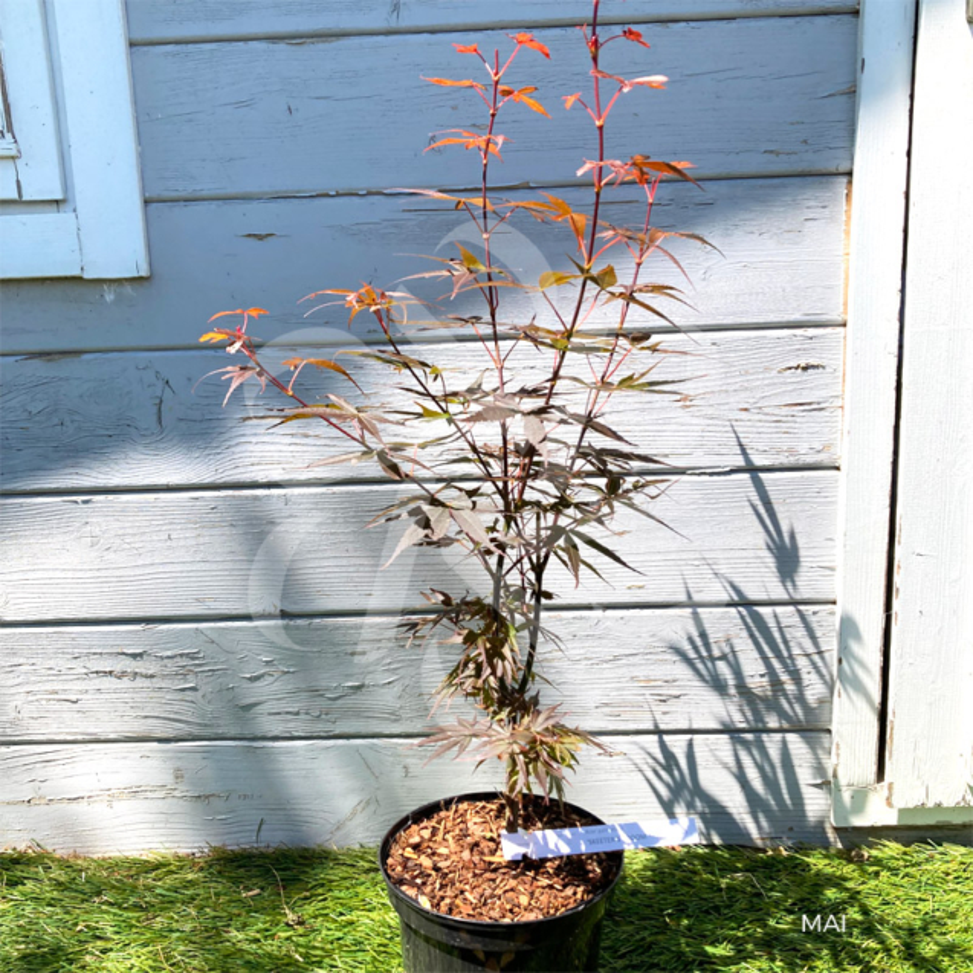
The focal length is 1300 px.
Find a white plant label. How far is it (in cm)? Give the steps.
Pixel: (599, 839)
Opposite edges: (503, 846), (698, 830)
Size in the image = sqrt((698 - 503)**2 + (846 - 830)**2) = 196 px
Actual size ~ 14.7 cm
Depth = focal length * actual size / size in the image = 1300 * 14.7 / 196 = 97.5 cm
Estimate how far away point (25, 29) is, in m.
1.086
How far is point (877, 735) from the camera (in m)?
1.183
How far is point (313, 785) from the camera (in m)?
1.217
